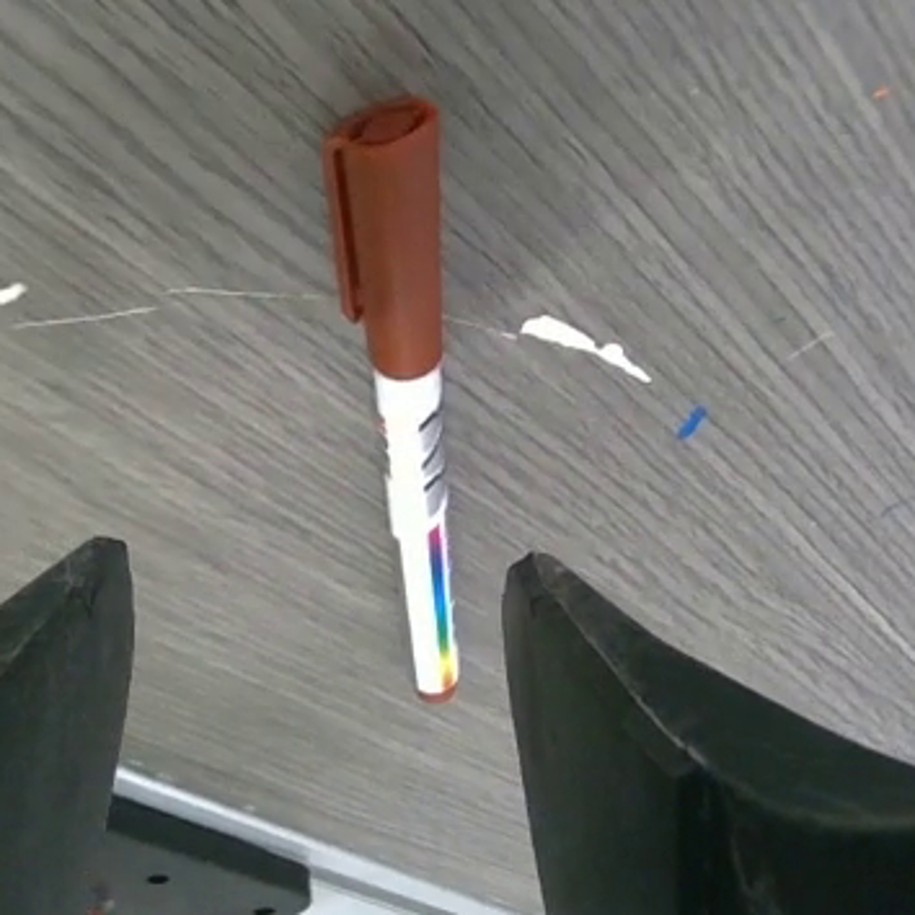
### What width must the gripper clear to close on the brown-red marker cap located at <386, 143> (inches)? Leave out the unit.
0.6

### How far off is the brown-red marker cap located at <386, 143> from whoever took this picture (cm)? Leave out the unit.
13.8

